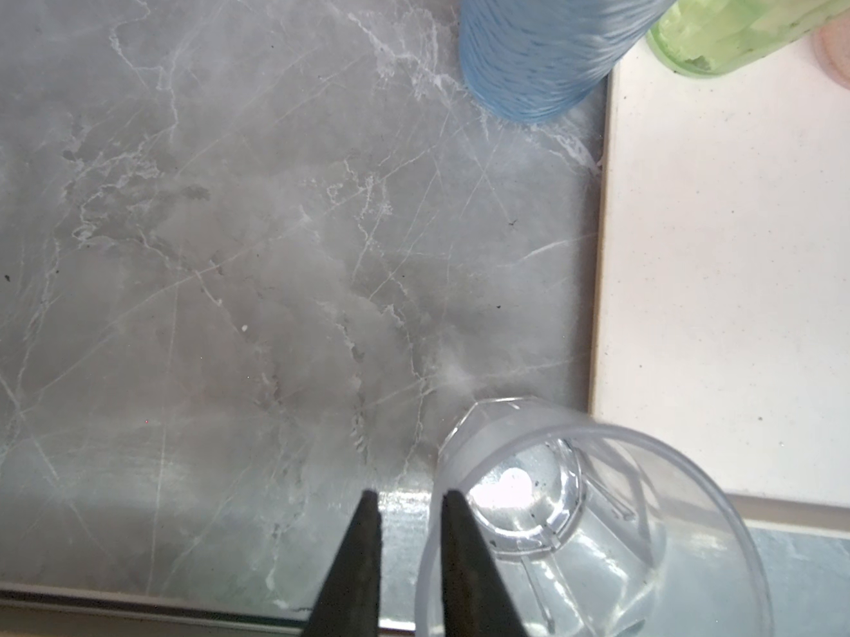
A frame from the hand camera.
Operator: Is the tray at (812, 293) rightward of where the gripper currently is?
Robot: yes
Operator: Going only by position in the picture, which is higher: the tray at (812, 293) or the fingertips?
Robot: the tray at (812, 293)
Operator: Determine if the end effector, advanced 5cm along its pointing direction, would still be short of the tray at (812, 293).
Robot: yes
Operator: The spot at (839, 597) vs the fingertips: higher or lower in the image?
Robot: lower
